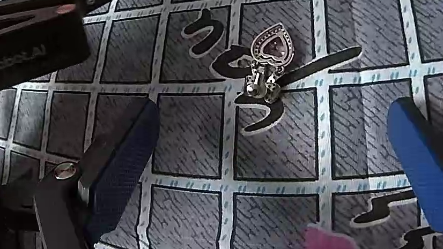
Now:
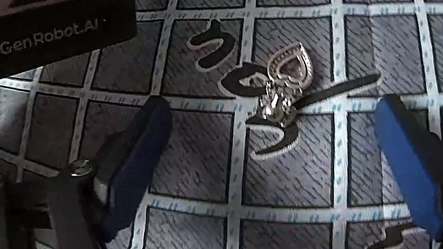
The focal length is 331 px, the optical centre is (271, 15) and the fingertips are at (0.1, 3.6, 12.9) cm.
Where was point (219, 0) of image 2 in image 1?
out of view
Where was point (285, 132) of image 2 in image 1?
[271, 108]
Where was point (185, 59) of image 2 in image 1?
[180, 48]
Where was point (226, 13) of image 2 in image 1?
[215, 2]
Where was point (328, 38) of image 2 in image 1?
[309, 16]
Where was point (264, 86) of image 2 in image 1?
[250, 67]
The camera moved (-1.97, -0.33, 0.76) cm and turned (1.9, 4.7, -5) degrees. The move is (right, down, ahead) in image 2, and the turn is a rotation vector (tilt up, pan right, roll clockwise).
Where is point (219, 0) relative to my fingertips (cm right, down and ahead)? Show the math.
Match in image 1: out of view, so can't triangulate
Depth by eye ≈ 15.6 cm
Right of the camera = (x - centre x) × depth / focal length = (219 - 271) × 15.6 / 331 = -2.5 cm
Down from the camera = (y - centre y) × depth / focal length = (0 - 15) × 15.6 / 331 = -0.7 cm
Offset = (right, down, depth) - fingertips = (-2.5, -0.7, 15.6) - (0.1, 3.6, 12.9) = (-2.6, -4.3, 2.7) cm
Between the fingers? no
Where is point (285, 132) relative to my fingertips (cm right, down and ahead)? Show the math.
Match in image 1: (271, 108)
Lens distortion: small
Corrected for the turn = (271, 108) rotated by (-1.9, -4.7, 5) degrees = (235, 119)
Parallax in x = 235 - 285 = -50 px
Pixels from centre = 235 - 271 = -36 px
Depth = (focal length × move right - pixels from centre × move ahead) / parallax = (331 × (-1.97) - (-36) × 0.76) / (-50) = (-652.07 - (-27.36)) / (-50) = -624.71 / (-50) = 12.5 cm
Right of the camera ≈ 0.6 cm
Down from the camera ≈ 4.6 cm
Offset = (right, down, depth) - fingertips = (0.6, 4.6, 12.5) - (0.1, 3.6, 12.9) = (0.5, 1.0, -0.4) cm
Between the fingers? yes
